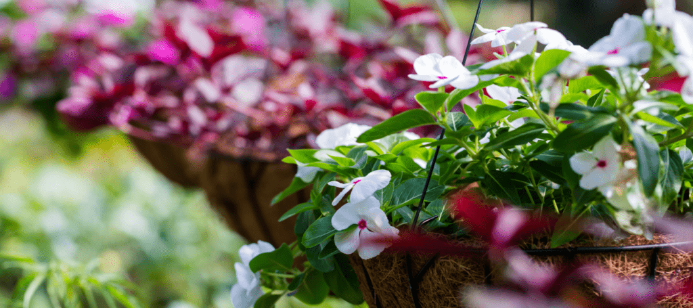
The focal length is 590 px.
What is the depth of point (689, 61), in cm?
28.6
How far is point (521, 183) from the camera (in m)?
0.391
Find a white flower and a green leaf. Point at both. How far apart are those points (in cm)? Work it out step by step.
White flower: pixel (441, 71), depth ≈ 35.8 cm
Green leaf: pixel (398, 124), depth ≈ 35.9 cm
Difference across the image ≈ 4.2 cm
Depth difference = 35.9 − 35.8 = 0.1 cm
Distance = √(difference across the image² + depth difference²) = √(4.2² + 0.1²) = 4.2 cm
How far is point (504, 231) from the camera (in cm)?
26.6
